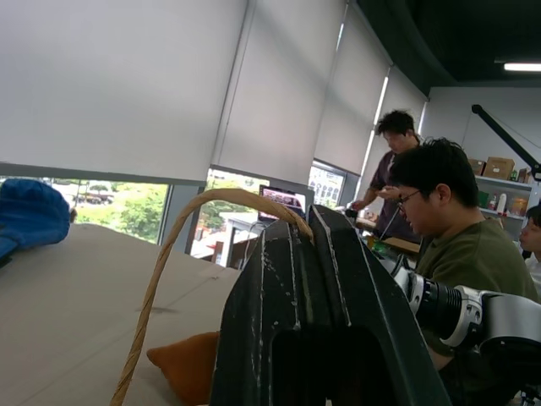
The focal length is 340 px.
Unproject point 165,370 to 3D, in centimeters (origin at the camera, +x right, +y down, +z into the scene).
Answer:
(-9.9, 15.8, 31.5)

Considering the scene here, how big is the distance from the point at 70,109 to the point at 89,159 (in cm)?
16.1

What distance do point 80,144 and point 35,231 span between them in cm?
56.6

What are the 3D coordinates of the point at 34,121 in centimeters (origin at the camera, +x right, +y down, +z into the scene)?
(-61.6, -21.6, 86.7)

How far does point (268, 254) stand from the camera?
69 millimetres

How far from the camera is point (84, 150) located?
1.025m

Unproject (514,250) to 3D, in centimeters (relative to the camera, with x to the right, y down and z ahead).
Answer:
(54.5, 10.5, 74.1)

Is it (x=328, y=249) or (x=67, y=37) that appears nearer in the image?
(x=328, y=249)

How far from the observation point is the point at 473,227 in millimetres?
784

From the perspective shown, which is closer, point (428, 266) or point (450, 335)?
point (450, 335)

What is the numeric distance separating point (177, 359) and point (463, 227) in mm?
752

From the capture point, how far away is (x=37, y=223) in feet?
1.861

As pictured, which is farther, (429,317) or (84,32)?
(84,32)

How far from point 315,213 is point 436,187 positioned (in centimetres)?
83.3

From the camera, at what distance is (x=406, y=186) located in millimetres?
844

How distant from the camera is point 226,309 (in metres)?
0.065

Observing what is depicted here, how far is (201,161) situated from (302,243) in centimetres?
157.8

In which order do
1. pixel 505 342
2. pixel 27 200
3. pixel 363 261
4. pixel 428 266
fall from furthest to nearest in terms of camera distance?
pixel 428 266 > pixel 27 200 > pixel 505 342 > pixel 363 261

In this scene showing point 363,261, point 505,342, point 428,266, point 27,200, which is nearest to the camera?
point 363,261

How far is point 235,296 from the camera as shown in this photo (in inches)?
2.56

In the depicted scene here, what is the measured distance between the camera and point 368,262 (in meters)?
0.067

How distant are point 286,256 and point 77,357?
356mm

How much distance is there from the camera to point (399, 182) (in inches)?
33.52
